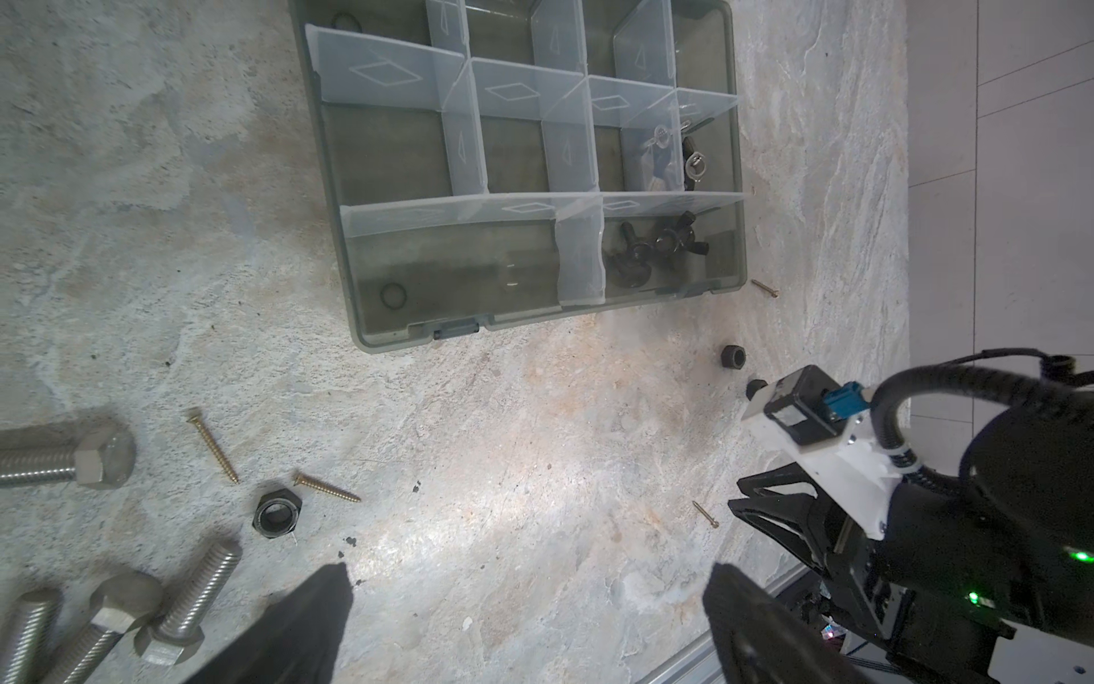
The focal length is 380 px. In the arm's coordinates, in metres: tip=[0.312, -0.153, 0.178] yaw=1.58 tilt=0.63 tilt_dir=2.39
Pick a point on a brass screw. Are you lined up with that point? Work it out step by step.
Brass screw: pixel (195, 414)
Spot straight below the gripper: (403, 444)
Offset right in the picture ≈ -0.103 m
Offset up in the picture ≈ 0.025 m
Picture right, in the arm's axes = (cos(yaw), sin(yaw)) = (cos(1.58), sin(1.58)) = (-0.009, 1.000)
Picture up, in the arm's axes = (-sin(yaw), cos(yaw)) = (-1.000, -0.009)
Move = offset right · picture right + offset up · picture up = -0.103 · (-0.009, 1.000) + 0.025 · (-1.000, -0.009) = (-0.024, -0.103) m
Target = tip + move = (0.312, -0.153) + (-0.024, -0.103) = (0.288, -0.256) m
Distance to move = √((-0.024)² + (-0.103)²) = 0.106 m
Lined up (within 0.02 m)? 0.106 ≥ 0.02, so no
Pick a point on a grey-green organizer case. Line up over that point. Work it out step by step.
Grey-green organizer case: pixel (496, 115)
Spot straight below the gripper: (403, 444)
Offset right in the picture ≈ 0.059 m
Offset up in the picture ≈ 0.204 m
Picture right, in the arm's axes = (cos(yaw), sin(yaw)) = (cos(1.58), sin(1.58)) = (-0.009, 1.000)
Picture up, in the arm's axes = (-sin(yaw), cos(yaw)) = (-1.000, -0.009)
Move = offset right · picture right + offset up · picture up = 0.059 · (-0.009, 1.000) + 0.204 · (-1.000, -0.009) = (-0.205, 0.057) m
Target = tip + move = (0.312, -0.153) + (-0.205, 0.057) = (0.107, -0.096) m
Distance to move = √((-0.205)² + 0.057²) = 0.213 m
Already lined up (within 0.02 m)? 0.213 ≥ 0.02, so no
